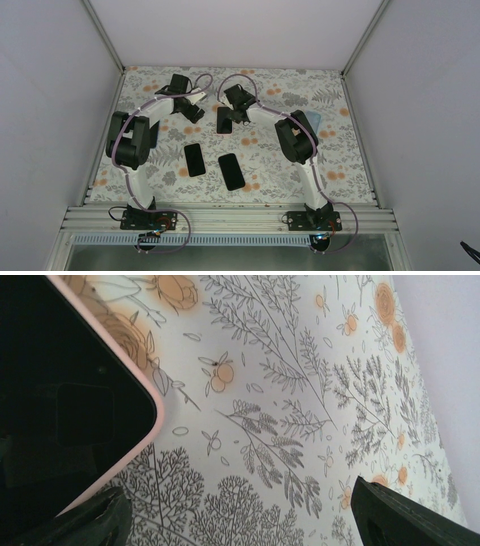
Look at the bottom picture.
<question>Figure out if the end effector must move up or down in its own image frame to point at the phone case located at x=159, y=415.</question>
<answer>up</answer>
<question>Which way is the phone case located at x=159, y=415, left or right of the gripper jaws?</question>
<answer>left</answer>
